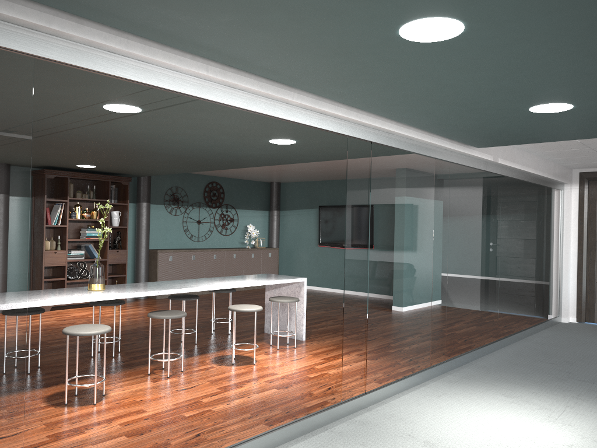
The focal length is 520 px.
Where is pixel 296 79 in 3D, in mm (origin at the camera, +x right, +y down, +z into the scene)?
(-11, -758, 2716)

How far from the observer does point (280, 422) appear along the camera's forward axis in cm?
333

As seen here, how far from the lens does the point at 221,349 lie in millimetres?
5271

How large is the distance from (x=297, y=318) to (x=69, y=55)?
424 cm

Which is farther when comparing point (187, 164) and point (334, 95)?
point (187, 164)

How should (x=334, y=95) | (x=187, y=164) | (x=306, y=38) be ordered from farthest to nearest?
(x=187, y=164)
(x=334, y=95)
(x=306, y=38)

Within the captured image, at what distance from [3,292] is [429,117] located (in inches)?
109

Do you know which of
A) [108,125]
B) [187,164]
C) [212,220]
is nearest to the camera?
[108,125]

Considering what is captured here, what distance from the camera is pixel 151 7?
1.85 meters

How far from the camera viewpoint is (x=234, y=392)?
154 inches

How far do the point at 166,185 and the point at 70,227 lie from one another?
75.6 inches

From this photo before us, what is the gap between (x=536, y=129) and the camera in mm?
3876

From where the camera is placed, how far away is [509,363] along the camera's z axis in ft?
16.3

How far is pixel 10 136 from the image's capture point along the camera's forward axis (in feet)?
6.24

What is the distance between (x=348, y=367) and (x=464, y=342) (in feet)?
6.17

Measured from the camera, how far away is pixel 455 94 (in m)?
2.94

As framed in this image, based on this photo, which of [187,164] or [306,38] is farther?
[187,164]

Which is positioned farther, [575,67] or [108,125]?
[108,125]

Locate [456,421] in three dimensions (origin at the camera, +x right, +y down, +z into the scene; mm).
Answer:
(1044, 1306, 3422)

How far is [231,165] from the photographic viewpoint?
6.68 metres

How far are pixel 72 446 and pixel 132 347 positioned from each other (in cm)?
237

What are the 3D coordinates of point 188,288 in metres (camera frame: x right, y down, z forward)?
(-0.97, 0.57, 4.57)

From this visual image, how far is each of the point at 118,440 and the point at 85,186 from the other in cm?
586
